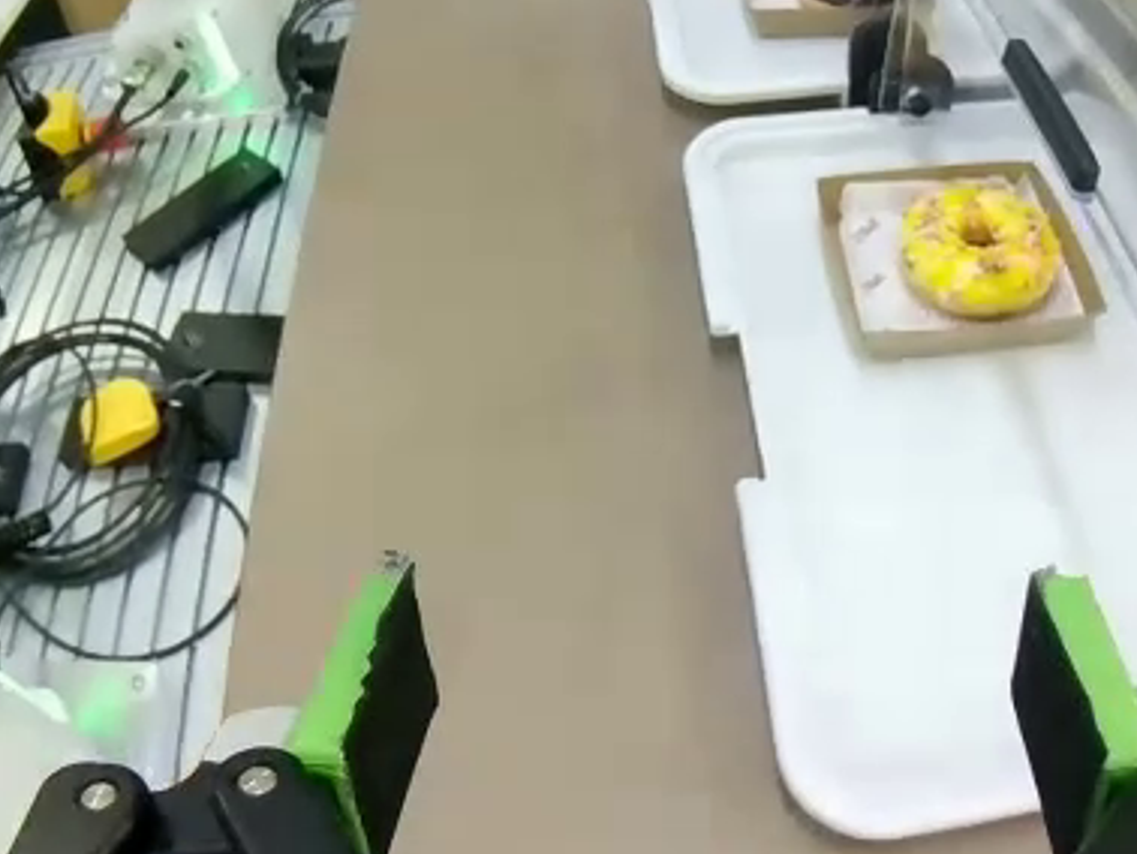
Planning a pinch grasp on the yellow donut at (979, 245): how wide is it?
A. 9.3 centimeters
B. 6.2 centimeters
A. 9.3 centimeters

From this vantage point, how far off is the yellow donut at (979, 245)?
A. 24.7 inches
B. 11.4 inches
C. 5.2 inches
A. 24.7 inches

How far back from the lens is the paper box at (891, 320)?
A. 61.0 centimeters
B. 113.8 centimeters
A. 61.0 centimeters

